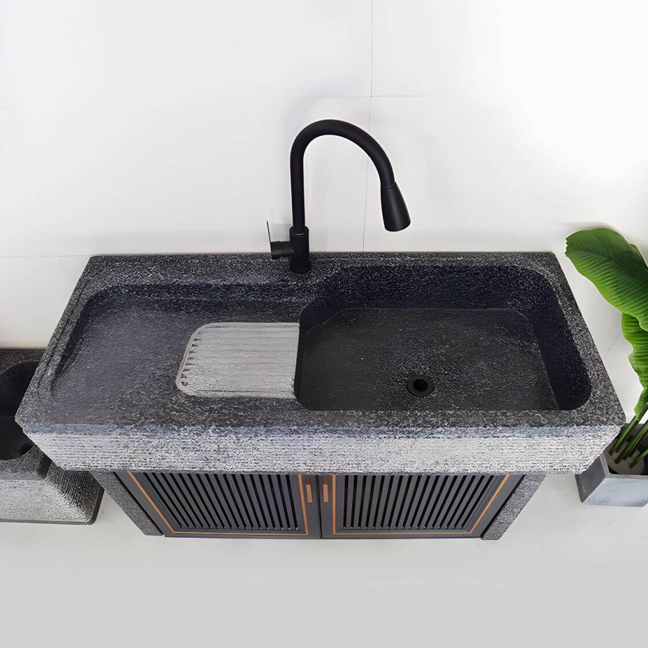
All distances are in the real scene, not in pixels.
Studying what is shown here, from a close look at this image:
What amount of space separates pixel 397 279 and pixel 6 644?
1.47 meters

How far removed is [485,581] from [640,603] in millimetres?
436

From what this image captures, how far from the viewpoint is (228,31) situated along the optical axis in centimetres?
102

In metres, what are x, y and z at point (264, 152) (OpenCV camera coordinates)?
(-0.13, -0.38, 1.18)

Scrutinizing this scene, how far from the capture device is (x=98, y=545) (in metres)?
1.66

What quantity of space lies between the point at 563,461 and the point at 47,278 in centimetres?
135

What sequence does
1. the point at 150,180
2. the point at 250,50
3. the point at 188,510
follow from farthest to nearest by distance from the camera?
the point at 188,510 → the point at 150,180 → the point at 250,50

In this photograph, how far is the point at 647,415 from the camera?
1.79 m

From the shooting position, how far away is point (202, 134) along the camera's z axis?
1153 millimetres

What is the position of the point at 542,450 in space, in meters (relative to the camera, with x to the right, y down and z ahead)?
(0.45, 0.26, 1.12)

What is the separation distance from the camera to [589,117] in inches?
44.6

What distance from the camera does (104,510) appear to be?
1.73 m

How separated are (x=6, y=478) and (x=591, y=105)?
5.51ft

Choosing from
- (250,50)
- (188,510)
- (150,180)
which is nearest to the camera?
(250,50)

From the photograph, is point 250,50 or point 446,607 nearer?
point 250,50

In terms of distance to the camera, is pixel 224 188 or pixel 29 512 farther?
pixel 29 512

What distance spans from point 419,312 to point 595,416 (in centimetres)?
52

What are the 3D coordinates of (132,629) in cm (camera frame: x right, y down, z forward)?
(-54, 86, 150)

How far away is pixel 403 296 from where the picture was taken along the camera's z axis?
4.67ft

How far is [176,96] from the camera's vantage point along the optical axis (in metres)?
1.10

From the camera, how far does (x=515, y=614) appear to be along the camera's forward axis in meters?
1.53

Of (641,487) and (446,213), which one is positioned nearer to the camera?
(446,213)

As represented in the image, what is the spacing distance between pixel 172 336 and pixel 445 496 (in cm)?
82
